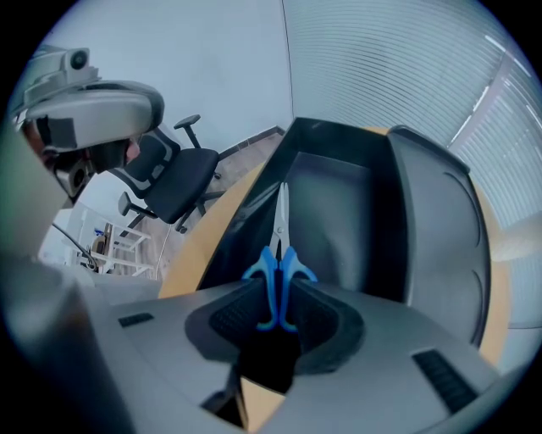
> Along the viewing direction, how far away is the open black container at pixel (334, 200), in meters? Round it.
0.14 meters
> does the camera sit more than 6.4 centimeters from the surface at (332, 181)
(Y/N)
Y
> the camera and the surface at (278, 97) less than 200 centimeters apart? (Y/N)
Y
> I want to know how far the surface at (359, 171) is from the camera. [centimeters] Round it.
15 centimeters
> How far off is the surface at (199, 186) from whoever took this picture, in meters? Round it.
0.57 meters
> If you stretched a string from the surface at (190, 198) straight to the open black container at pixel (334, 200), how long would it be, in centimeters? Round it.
62 centimeters
